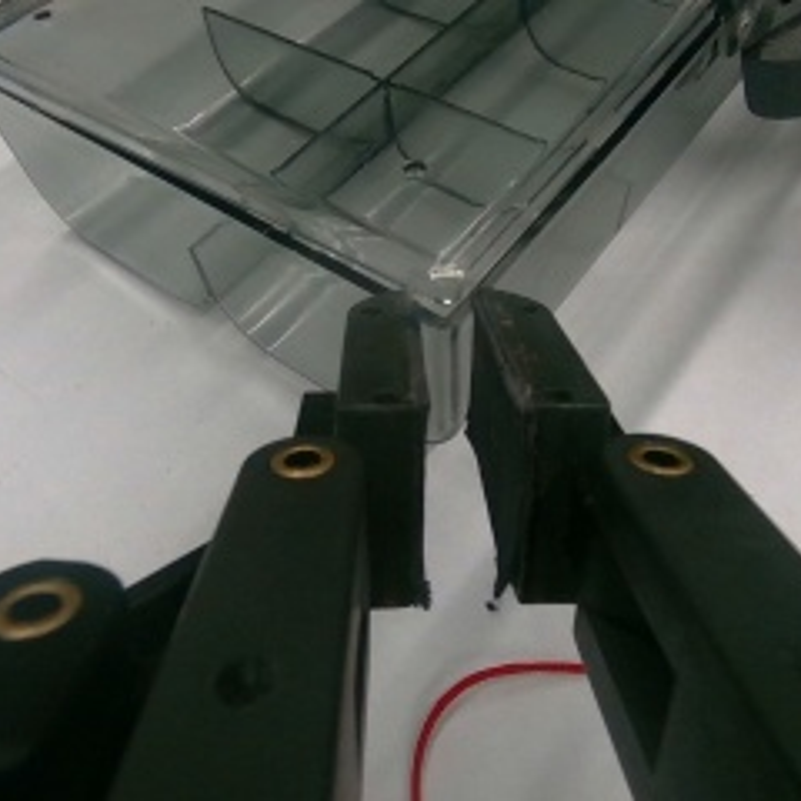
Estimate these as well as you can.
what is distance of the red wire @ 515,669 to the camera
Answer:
Approximately 12.4cm.
